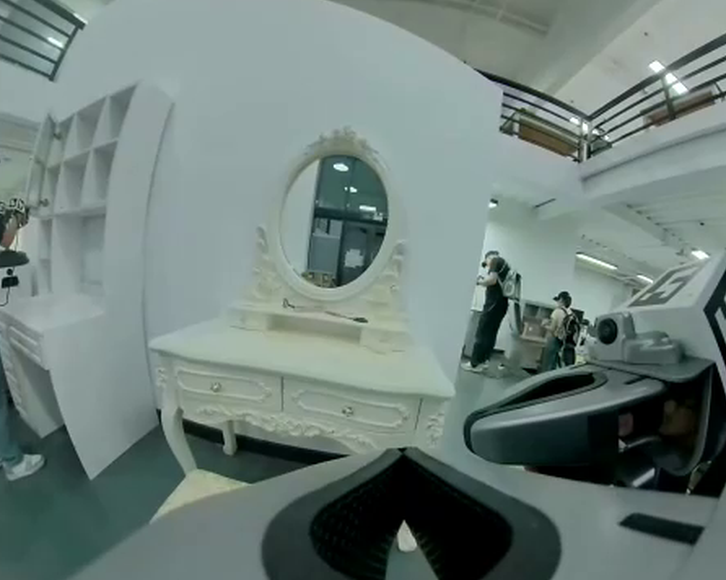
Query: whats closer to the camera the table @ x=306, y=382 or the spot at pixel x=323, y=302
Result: the table @ x=306, y=382
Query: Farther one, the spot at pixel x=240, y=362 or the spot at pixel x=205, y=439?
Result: the spot at pixel x=205, y=439
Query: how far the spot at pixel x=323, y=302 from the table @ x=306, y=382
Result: ~15.4 in
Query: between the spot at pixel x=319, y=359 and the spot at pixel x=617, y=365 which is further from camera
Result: the spot at pixel x=319, y=359
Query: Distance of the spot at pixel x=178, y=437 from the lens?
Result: ~27.9 in
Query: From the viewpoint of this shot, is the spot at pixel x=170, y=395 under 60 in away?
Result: yes
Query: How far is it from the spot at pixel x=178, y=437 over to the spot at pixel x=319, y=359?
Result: ~25.5 in
